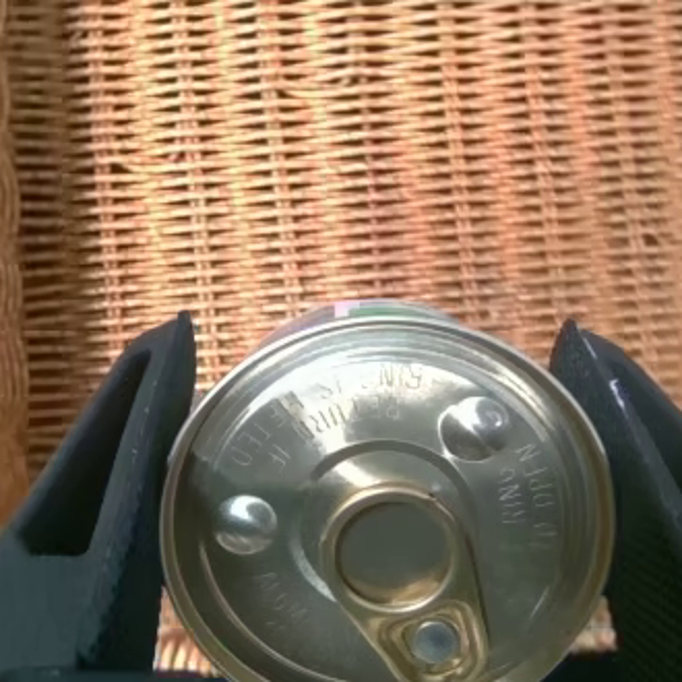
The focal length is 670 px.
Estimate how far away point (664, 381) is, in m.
0.219
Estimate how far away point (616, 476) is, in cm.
10.1
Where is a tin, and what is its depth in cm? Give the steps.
Location: (389, 525)
Opposite edges: (186, 424), (585, 623)
Apparent span = √((585 - 186)² + (623 - 424)²) = 446 px
Real span ≈ 6.6 cm
Depth = focal length × real span / apparent span = 670 × 6.6 / 446 = 9.9 cm
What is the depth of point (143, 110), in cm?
22.3
